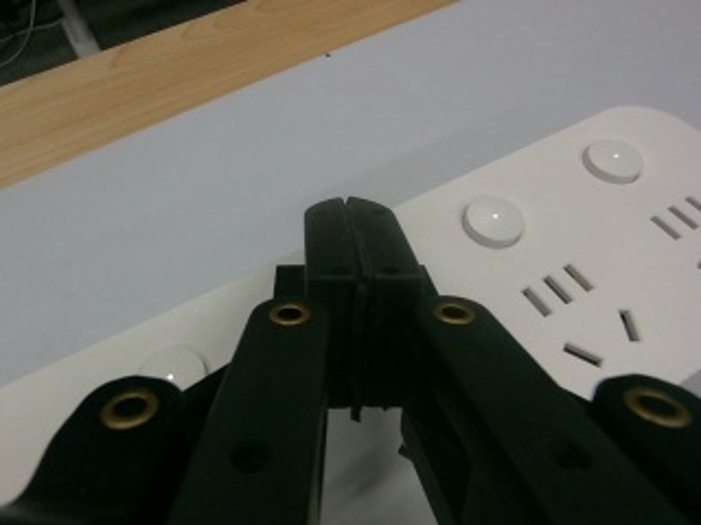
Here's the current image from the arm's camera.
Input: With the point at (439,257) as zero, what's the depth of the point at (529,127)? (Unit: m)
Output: About 0.076 m.
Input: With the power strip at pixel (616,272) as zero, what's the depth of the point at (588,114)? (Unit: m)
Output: About 0.081 m.
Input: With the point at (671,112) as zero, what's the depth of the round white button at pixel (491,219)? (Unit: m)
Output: About -0.079 m.
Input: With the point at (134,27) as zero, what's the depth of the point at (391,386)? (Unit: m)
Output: About -1.301 m.
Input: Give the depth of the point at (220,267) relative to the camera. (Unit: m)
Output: About 0.150 m.
